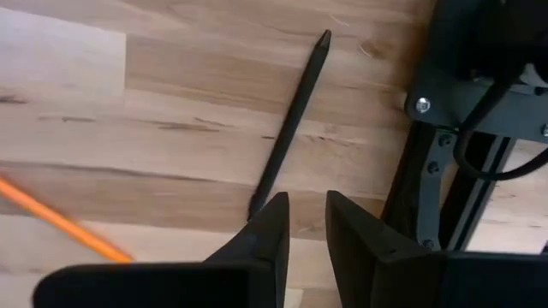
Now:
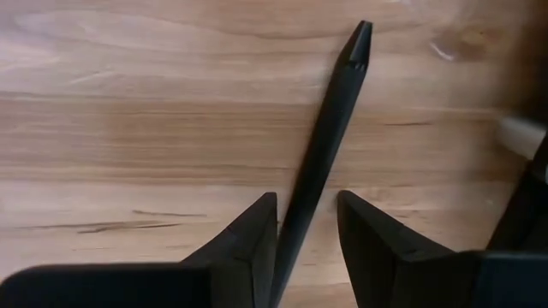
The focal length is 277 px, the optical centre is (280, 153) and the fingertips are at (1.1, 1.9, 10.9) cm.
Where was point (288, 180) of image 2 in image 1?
[282, 111]
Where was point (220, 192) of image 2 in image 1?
[245, 112]
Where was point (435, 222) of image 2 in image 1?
[365, 152]
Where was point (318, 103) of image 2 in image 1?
[303, 68]
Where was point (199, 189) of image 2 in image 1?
[234, 109]
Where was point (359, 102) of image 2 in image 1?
[322, 71]
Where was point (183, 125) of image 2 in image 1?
[235, 70]
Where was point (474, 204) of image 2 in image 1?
[386, 143]
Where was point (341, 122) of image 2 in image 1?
[312, 83]
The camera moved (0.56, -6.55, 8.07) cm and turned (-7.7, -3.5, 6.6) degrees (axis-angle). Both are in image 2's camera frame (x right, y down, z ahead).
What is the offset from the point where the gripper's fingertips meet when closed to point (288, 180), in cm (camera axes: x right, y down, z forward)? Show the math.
Same point in image 1: (282, 111)
Lens distortion: small
Without the rotation = (282, 111) rotated by (7.7, 3.5, -6.6) degrees = (292, 71)
Shift in y = 71 - 180 = -109 px
Pixels from centre = 71 - 153 = -82 px
Depth = (focal length × move down - pixels from centre × move ahead) / shift = (277 × (-6.55) - (-82) × 8.07) / (-109) = (-1814.35 - (-661.74)) / (-109) = -1152.61 / (-109) = 10.6 cm
Right of the camera = (x - centre x) × depth / focal length = (288 - 280) × 10.6 / 277 = 0.3 cm
Down from the camera = (y - centre y) × depth / focal length = (180 - 153) × 10.6 / 277 = 1.0 cm
From the fingertips = (right, down, depth) - fingertips = (0.3, 1.0, 10.6) - (1.1, 1.9, 10.9) = (-0.8, -0.9, -0.3) cm
Between the fingers? yes
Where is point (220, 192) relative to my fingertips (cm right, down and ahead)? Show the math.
Same point in image 1: (245, 112)
Lens distortion: small
Without the rotation = (245, 112) rotated by (7.7, 3.5, -6.6) degrees = (255, 77)
Shift in y = 77 - 192 = -115 px
Pixels from centre = 77 - 153 = -76 px
Depth = (focal length × move down - pixels from centre × move ahead) / shift = (277 × (-6.55) - (-76) × 8.07) / (-115) = (-1814.35 - (-613.32)) / (-115) = -1201.03 / (-115) = 10.4 cm
Right of the camera = (x - centre x) × depth / focal length = (220 - 280) × 10.4 / 277 = -2.3 cm
Down from the camera = (y - centre y) × depth / focal length = (192 - 153) × 10.4 / 277 = 1.5 cm
From the fingertips = (right, down, depth) - fingertips = (-2.3, 1.5, 10.4) - (1.1, 1.9, 10.9) = (-3.4, -0.4, -0.5) cm
Between the fingers? maybe
